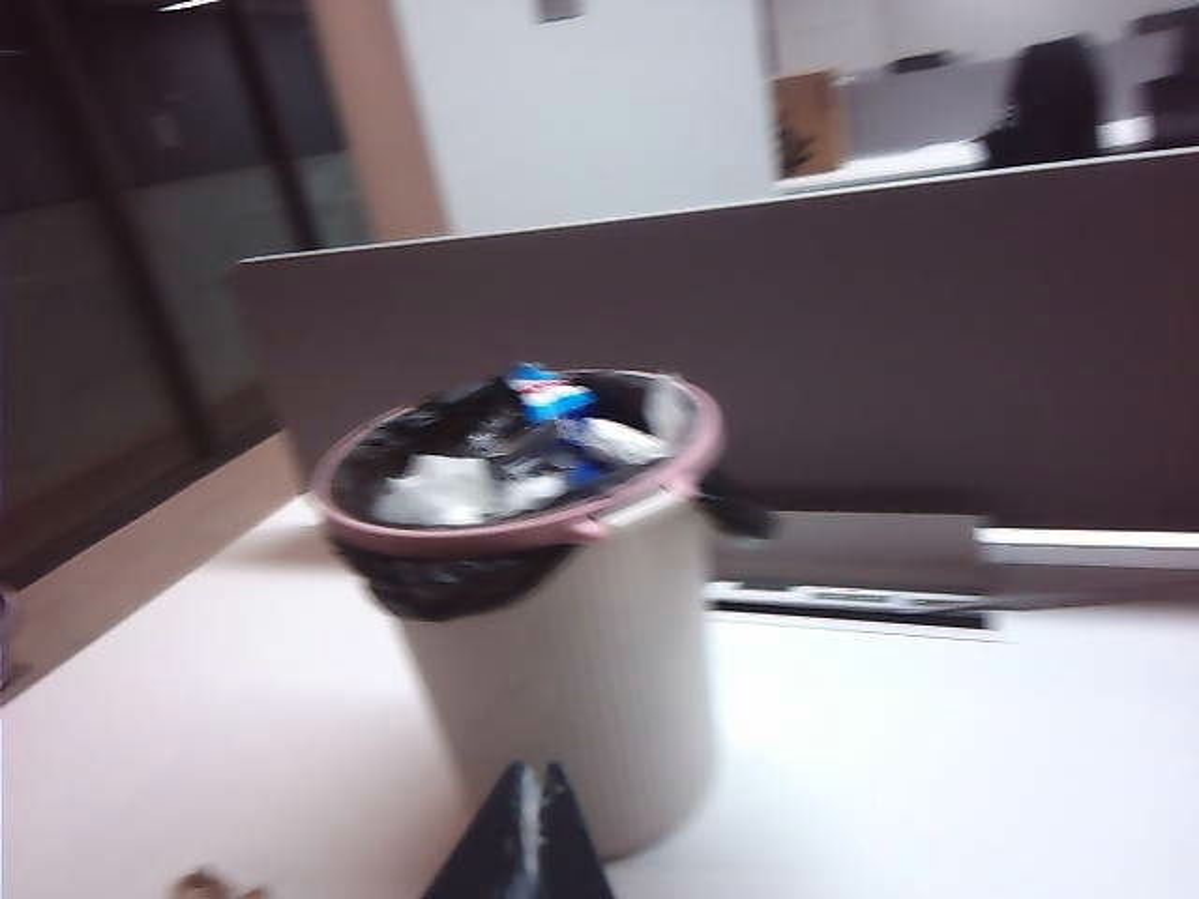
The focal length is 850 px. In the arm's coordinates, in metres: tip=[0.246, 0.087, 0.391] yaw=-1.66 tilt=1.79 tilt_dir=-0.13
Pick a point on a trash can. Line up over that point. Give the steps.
Trash can: pixel (561, 635)
Going straight down, the gripper lands: below the picture
Offset right in the picture: about -0.059 m
Offset up in the picture: about 0.326 m
Picture right, in the arm's axes = (cos(yaw), sin(yaw)) = (cos(-1.66), sin(-1.66)) = (-0.089, -0.996)
Picture up, in the arm's axes = (-sin(yaw), cos(yaw)) = (0.996, -0.089)
Move = offset right * picture right + offset up * picture up = -0.059 * (-0.089, -0.996) + 0.326 * (0.996, -0.089) = (0.330, 0.030) m
Target = tip + move = (0.246, 0.087) + (0.330, 0.030) = (0.576, 0.117) m
Distance to move = sqrt(0.330^2 + 0.030^2) = 0.331 m
Lined up to begin with (within 0.02 m)? 0.331 >= 0.02, so no
